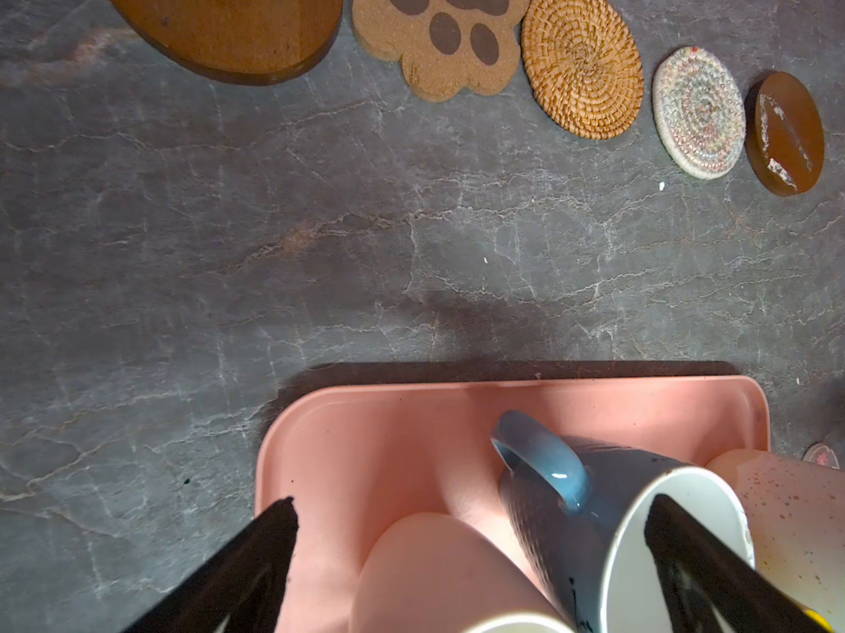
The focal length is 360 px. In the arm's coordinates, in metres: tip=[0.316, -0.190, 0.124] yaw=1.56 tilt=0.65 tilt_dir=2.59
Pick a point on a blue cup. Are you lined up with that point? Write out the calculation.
Blue cup: pixel (539, 526)
Spot straight below the gripper: (393, 428)
Offset right in the picture ~ 0.054 m
Offset up in the picture ~ -0.032 m
Picture right, in the arm's axes = (cos(yaw), sin(yaw)) = (cos(1.56), sin(1.56)) = (0.011, 1.000)
Picture up, in the arm's axes = (-sin(yaw), cos(yaw)) = (-1.000, 0.011)
Move = offset right * picture right + offset up * picture up = 0.054 * (0.011, 1.000) + (-0.032) * (-1.000, 0.011) = (0.033, 0.054) m
Target = tip + move = (0.316, -0.190) + (0.033, 0.054) = (0.349, -0.136) m
Distance to move = sqrt(0.033**2 + 0.054**2) = 0.063 m
Lined up (within 0.02 m)? 0.063 >= 0.02, so no
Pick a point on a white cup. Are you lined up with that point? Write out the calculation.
White cup: pixel (440, 570)
Spot straight below the gripper: (393, 428)
Offset right in the picture ~ 0.005 m
Offset up in the picture ~ -0.036 m
Picture right, in the arm's axes = (cos(yaw), sin(yaw)) = (cos(1.56), sin(1.56)) = (0.011, 1.000)
Picture up, in the arm's axes = (-sin(yaw), cos(yaw)) = (-1.000, 0.011)
Move = offset right * picture right + offset up * picture up = 0.005 * (0.011, 1.000) + (-0.036) * (-1.000, 0.011) = (0.036, 0.005) m
Target = tip + move = (0.316, -0.190) + (0.036, 0.005) = (0.352, -0.185) m
Distance to move = sqrt(0.036**2 + 0.005**2) = 0.036 m
Lined up (within 0.02 m)? 0.036 >= 0.02, so no
